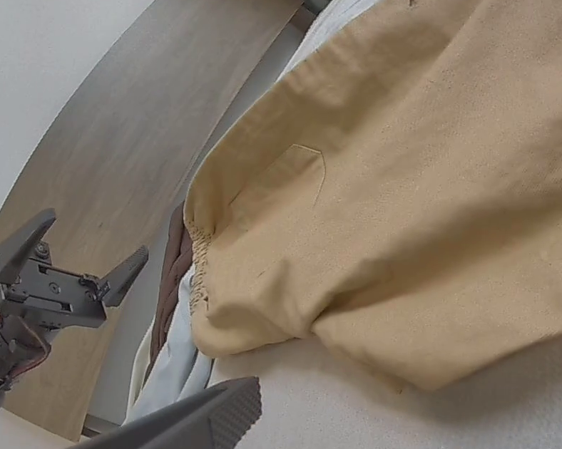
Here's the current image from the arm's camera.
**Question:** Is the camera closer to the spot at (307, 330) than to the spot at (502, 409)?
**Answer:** no

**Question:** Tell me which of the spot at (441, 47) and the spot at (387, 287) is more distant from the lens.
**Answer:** the spot at (441, 47)

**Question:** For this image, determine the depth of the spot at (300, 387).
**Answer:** Its depth is about 0.215 metres.

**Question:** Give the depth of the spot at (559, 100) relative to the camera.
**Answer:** Somewhere near 0.094 metres.

